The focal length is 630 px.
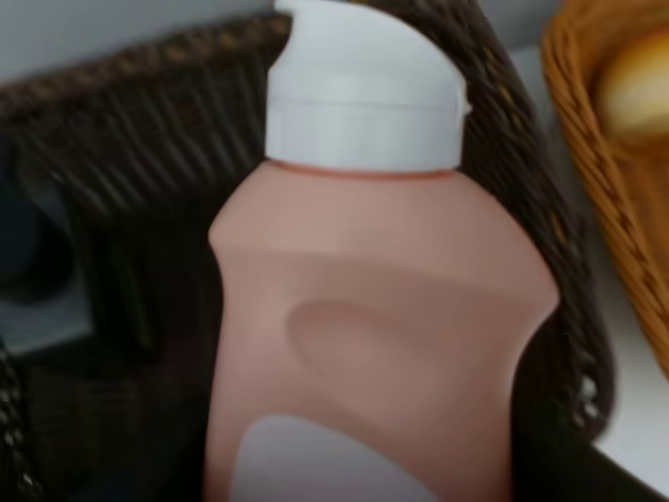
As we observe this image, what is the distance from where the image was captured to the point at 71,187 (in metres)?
0.34

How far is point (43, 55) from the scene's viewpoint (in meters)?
0.40

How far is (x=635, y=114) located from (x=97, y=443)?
317 millimetres

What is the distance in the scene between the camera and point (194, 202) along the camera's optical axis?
0.35 metres

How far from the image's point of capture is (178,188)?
0.35 meters

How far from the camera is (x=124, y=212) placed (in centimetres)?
35.3

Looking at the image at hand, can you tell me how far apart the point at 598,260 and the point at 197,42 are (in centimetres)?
23.1

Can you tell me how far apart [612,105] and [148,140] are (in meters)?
0.24

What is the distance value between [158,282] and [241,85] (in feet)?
0.38

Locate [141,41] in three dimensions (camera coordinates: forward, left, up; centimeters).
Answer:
(39.5, 11.8, 12.6)

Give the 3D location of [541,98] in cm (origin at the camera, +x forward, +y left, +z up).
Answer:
(36.7, -12.0, 8.4)

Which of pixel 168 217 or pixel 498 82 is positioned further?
pixel 168 217

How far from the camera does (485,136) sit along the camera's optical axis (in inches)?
11.72

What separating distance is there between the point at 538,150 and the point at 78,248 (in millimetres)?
212

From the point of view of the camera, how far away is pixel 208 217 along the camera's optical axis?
0.35m

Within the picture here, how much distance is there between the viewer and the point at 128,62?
0.994ft

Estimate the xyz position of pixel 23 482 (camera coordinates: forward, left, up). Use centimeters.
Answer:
(31.9, 15.4, -11.7)

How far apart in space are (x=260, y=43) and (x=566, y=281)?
176mm

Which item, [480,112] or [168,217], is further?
[168,217]

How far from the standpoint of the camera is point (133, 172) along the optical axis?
1.112 ft
